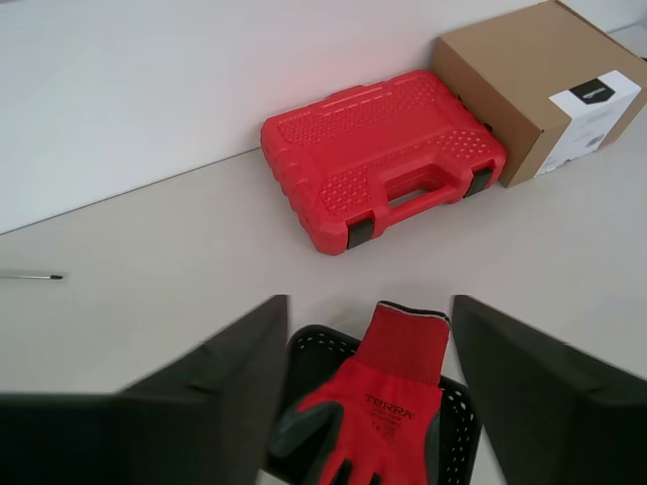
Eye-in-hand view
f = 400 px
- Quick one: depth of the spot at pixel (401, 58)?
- 57.2 cm
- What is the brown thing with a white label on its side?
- It's a cardboard box.
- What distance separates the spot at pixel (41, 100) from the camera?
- 40.2 cm
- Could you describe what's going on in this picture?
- A pale surface next to a white wall holds a red plastic case, a cardboard box with a white label, and a black perforated basket with a red and dark work glove in it. The tip of a thin metal rod shows at the left edge. Two dark, blurry gripper fingers reach in from the bottom corners.
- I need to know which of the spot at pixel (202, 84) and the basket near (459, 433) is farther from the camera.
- the spot at pixel (202, 84)
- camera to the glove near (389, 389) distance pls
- 35.9 cm
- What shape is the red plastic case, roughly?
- Rectangular with rounded corners
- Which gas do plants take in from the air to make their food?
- Carbon dioxide
